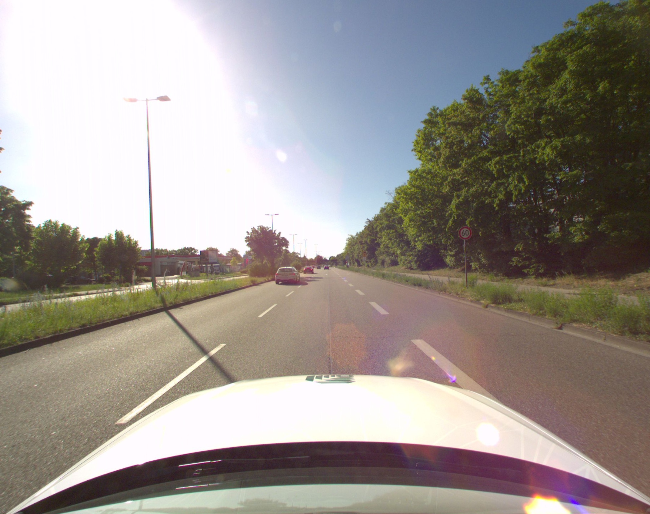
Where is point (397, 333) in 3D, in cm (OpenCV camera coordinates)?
(161, 168, 648)

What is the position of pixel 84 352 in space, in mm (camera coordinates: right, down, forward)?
(-4510, 1763, 5476)

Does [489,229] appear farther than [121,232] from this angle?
No

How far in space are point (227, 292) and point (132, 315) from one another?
330 inches

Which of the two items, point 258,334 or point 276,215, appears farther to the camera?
point 276,215

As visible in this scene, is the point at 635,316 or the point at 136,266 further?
the point at 136,266

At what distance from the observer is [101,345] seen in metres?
5.94

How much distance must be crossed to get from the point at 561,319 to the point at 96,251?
55.9 metres

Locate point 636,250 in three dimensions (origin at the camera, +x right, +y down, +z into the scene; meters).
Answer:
(13.02, -0.28, 12.25)

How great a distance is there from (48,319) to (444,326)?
9511mm

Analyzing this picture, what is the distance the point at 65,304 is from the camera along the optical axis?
34.3 ft

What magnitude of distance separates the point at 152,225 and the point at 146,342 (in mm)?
10933

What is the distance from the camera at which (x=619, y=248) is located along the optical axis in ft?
36.7

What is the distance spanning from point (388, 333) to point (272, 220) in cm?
4480

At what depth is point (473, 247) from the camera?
64.6ft

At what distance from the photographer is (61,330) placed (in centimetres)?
665

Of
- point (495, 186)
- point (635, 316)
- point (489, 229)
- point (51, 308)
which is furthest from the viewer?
point (489, 229)

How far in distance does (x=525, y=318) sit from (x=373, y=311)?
4.04 meters

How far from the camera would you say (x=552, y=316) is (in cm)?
693

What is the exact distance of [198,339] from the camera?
20.4 feet

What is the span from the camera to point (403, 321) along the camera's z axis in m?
7.68

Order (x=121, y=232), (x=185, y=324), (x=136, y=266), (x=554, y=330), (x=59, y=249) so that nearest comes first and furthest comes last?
(x=554, y=330), (x=185, y=324), (x=59, y=249), (x=121, y=232), (x=136, y=266)

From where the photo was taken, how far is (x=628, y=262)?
38.6ft
